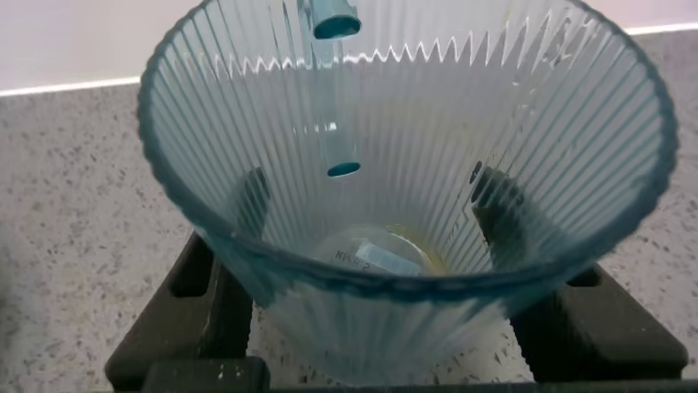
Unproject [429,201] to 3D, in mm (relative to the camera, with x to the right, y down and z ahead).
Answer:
(32, 2, 131)

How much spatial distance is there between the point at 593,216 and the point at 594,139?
0.057 ft

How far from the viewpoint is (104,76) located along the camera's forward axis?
24.7cm

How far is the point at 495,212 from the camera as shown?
0.331 ft

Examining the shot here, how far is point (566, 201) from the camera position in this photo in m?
0.076

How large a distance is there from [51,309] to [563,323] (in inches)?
7.85

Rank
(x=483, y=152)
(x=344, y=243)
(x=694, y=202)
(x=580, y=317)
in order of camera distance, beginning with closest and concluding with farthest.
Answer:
(x=580, y=317) < (x=483, y=152) < (x=344, y=243) < (x=694, y=202)

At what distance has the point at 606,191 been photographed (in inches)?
2.55

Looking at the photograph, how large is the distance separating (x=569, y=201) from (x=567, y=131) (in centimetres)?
1.6

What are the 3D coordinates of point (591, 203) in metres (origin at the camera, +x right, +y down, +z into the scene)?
(0.048, 0.002, 0.068)

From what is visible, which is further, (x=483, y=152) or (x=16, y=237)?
(x=16, y=237)

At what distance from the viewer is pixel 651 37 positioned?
0.252 m

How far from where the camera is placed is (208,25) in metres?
0.084

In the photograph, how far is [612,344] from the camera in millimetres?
62

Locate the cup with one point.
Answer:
(404, 120)

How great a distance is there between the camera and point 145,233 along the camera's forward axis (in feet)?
0.585

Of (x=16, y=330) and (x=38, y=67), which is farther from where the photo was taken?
(x=38, y=67)

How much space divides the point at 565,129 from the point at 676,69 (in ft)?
0.791
